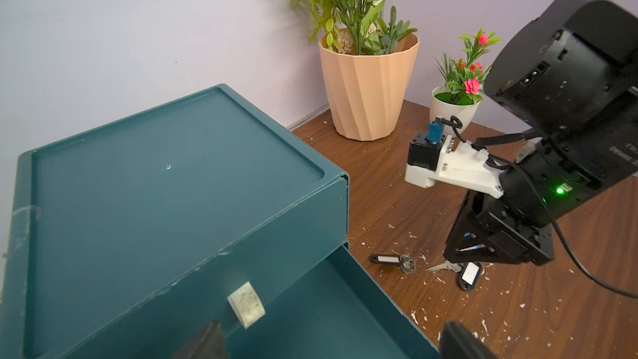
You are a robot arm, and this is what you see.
How far should the hand move laterally to line up with the drawer at x=320, y=335? Use centimetres. Left: 0.9 cm
How far ahead along the tool axis is the drawer at x=320, y=335 from the TCP? Use centimetres. About 9.1 cm
